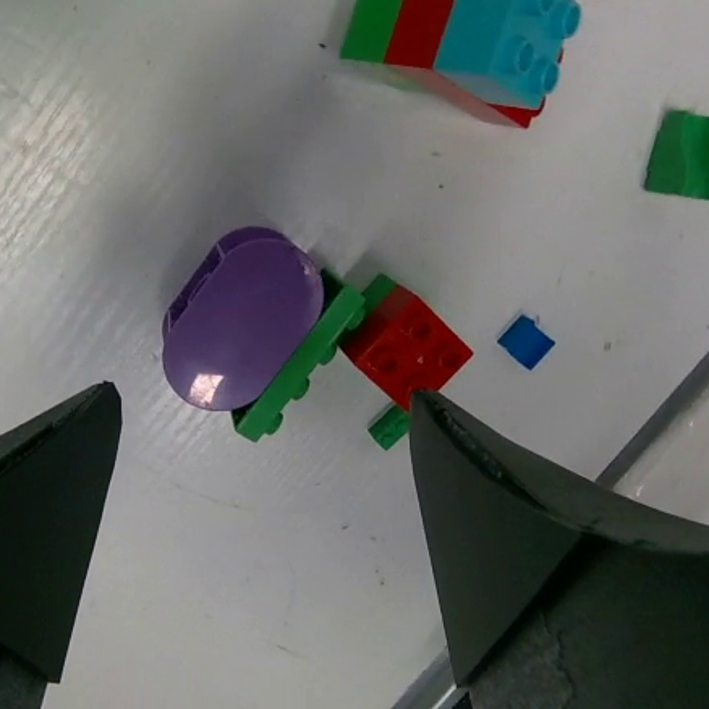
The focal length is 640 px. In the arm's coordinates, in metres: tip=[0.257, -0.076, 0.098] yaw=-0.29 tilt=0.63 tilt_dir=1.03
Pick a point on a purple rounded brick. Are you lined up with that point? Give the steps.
Purple rounded brick: pixel (248, 305)
Spot straight below the gripper: (238, 328)
Gap right in the picture ~ 0.004 m
Gap up in the picture ~ 0.008 m
Picture right, in the arm's axes = (cos(yaw), sin(yaw)) = (cos(-0.29), sin(-0.29)) = (0.958, -0.286)
Picture up, in the arm's axes = (-sin(yaw), cos(yaw)) = (0.286, 0.958)
Move = gap right * picture right + gap up * picture up = 0.004 * (0.958, -0.286) + 0.008 * (0.286, 0.958) = (0.006, 0.007) m
New position = tip + move = (0.257, -0.076) + (0.006, 0.007) = (0.263, -0.069) m
Length of the move = sqrt(0.006**2 + 0.007**2) = 0.009 m
Lined up (within 0.02 m)? 0.009 < 0.02, so yes
